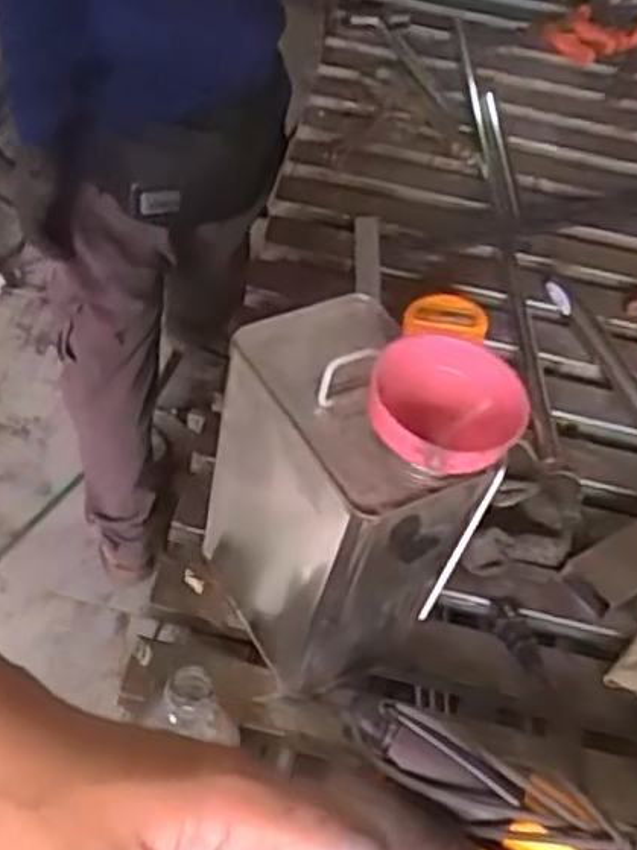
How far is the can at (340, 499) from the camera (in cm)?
63.1
